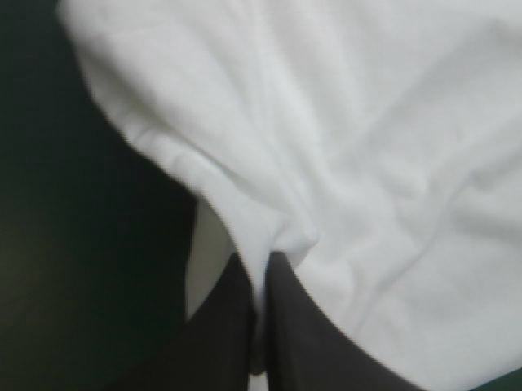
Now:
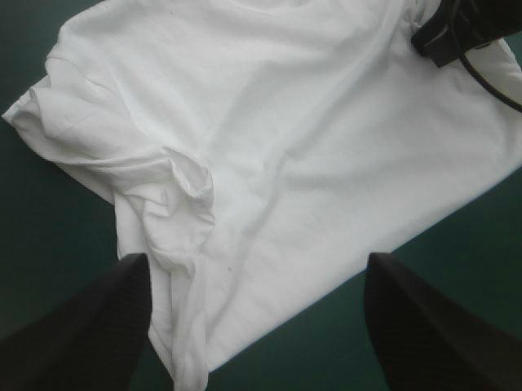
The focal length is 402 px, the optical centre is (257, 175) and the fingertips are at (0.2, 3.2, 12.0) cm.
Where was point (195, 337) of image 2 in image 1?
out of view
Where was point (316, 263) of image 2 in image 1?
[461, 347]
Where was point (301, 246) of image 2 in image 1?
[446, 318]
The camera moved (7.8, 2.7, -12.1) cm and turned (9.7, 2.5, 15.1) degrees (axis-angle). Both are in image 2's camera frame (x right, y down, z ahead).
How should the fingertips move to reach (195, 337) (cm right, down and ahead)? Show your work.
Match in image 1: out of view, so can't triangulate
Depth by eye ~ 28.4 cm
Right of the camera = (x - centre x) * depth / focal length = (195 - 257) * 28.4 / 402 = -4.4 cm
Down from the camera = (y - centre y) * depth / focal length = (337 - 175) * 28.4 / 402 = 11.4 cm
Offset = (right, down, depth) - fingertips = (-4.4, 11.4, 28.4) - (0.2, 3.2, 12.0) = (-4.6, 8.2, 16.4) cm
Is that point where the fingertips would close? no
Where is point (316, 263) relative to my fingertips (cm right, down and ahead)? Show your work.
Match in image 1: (461, 347)
Lens distortion: small
Without the rotation = (461, 347) rotated by (-9.7, -2.5, -15.1) degrees = (503, 365)
Parallax in x = 503 - 316 = 187 px
Pixels from centre = 503 - 257 = 246 px
Depth = (focal length * move right - pixels from centre * move ahead) / parallax = (402 * 7.8 - 246 * (-12.1)) / 187 = (3135.6 - (-2976.6)) / 187 = 6112.2 / 187 = 32.7 cm
Right of the camera = (x - centre x) * depth / focal length = (316 - 257) * 32.7 / 402 = 4.8 cm
Down from the camera = (y - centre y) * depth / focal length = (263 - 175) * 32.7 / 402 = 7.2 cm
Offset = (right, down, depth) - fingertips = (4.8, 7.2, 32.7) - (0.2, 3.2, 12.0) = (4.6, 4.0, 20.7) cm
Is that point where the fingertips would close? no
